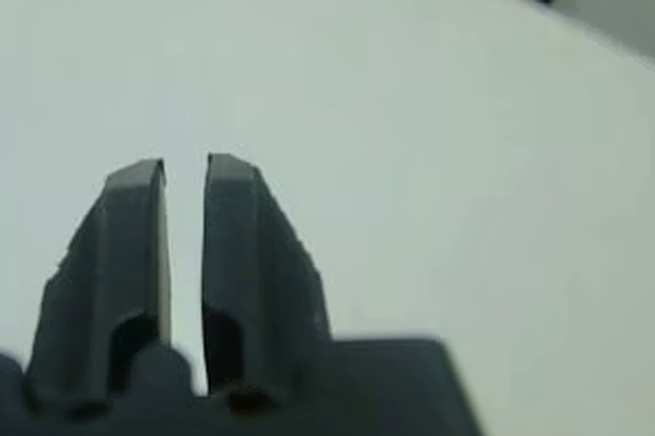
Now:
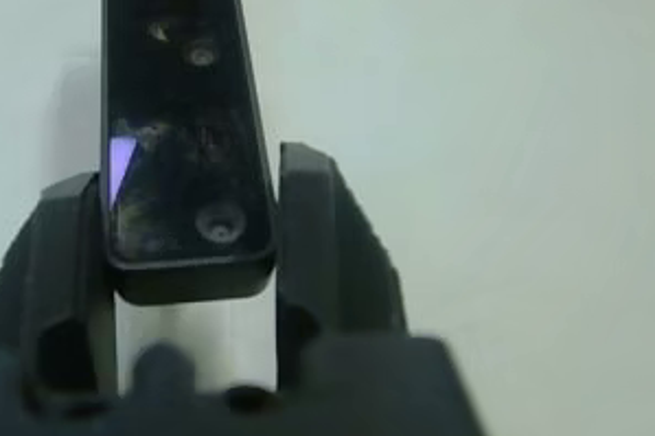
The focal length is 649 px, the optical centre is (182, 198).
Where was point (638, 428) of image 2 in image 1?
out of view
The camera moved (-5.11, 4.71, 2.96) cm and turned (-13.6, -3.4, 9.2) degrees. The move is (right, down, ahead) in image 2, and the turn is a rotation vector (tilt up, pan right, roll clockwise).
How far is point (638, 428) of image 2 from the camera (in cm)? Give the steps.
Match in image 1: out of view, so can't triangulate
Depth ≈ 13.9 cm
